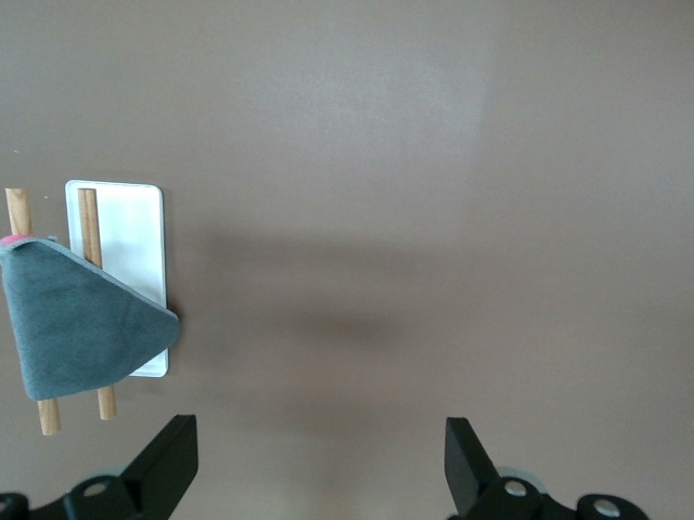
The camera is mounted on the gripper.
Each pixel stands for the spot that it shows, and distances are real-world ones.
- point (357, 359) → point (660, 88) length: 46.4 cm
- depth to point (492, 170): 47.9 cm
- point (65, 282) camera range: 37.7 cm
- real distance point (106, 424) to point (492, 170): 58.8 cm
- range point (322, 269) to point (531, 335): 27.6 cm
